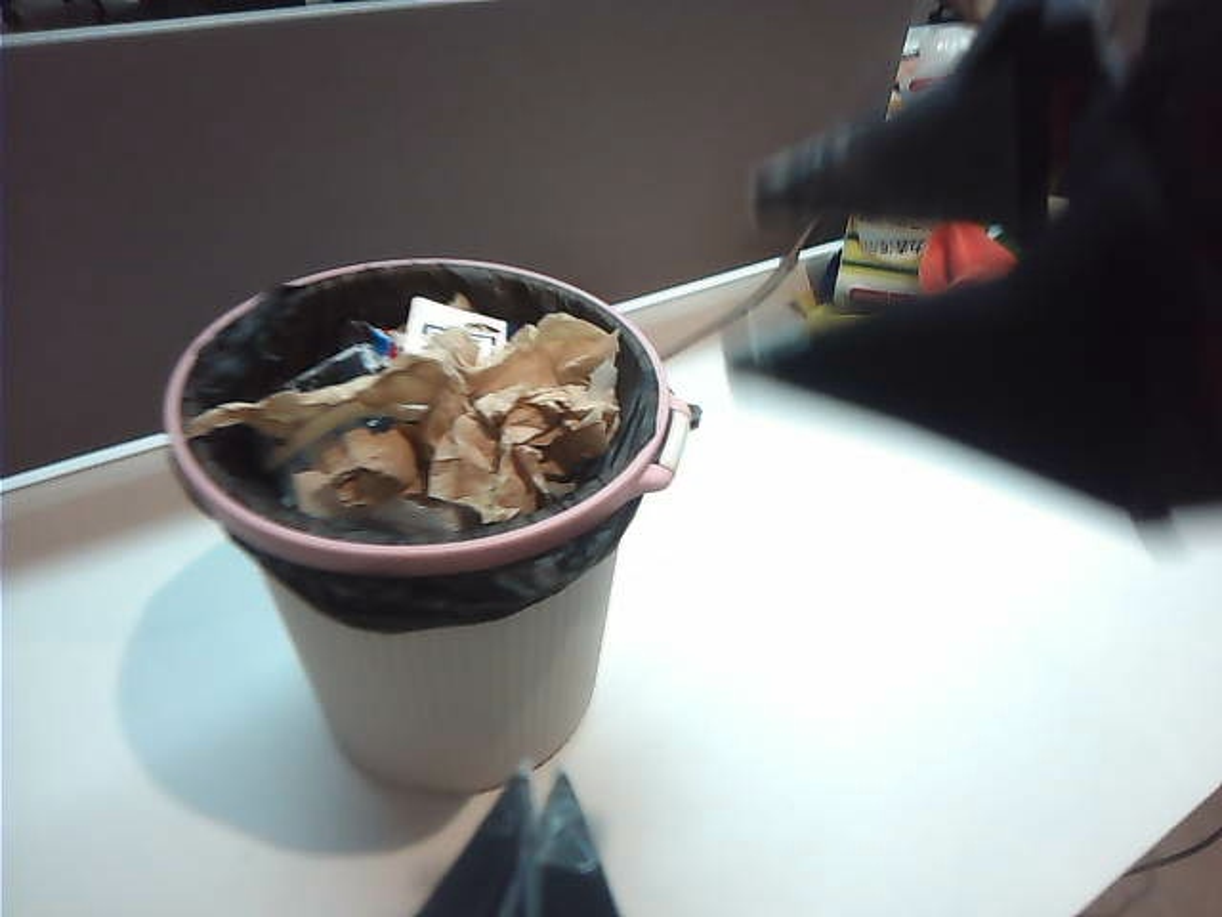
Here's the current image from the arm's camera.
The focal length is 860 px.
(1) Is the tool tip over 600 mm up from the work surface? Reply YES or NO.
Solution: NO.
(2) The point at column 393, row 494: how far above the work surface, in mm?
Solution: 241 mm.
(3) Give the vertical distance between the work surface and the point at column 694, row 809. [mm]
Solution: 0 mm.
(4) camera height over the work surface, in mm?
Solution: 531 mm.
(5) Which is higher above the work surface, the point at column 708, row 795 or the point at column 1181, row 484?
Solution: The point at column 1181, row 484.
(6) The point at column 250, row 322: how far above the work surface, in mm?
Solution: 264 mm.
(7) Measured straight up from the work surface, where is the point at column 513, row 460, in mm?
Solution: 265 mm.
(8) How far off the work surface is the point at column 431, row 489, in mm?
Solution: 252 mm.
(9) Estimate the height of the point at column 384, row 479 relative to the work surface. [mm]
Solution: 248 mm.
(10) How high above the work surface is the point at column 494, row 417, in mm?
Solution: 278 mm.
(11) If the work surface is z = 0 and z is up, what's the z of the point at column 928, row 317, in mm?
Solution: 448 mm.
